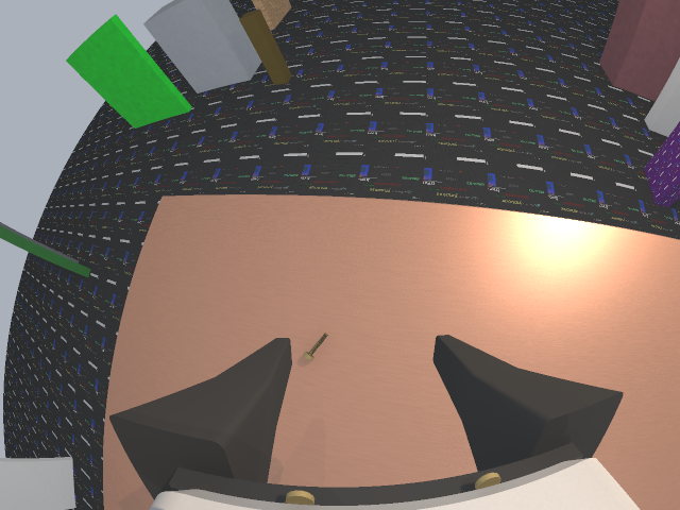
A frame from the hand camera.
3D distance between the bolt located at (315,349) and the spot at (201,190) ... 1603 mm
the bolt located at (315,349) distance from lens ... 243 mm
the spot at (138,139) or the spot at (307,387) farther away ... The spot at (138,139)
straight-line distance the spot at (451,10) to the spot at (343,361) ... 2784 mm
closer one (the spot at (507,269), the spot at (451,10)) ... The spot at (507,269)
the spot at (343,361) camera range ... 239 mm
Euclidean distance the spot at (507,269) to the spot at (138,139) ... 2901 mm
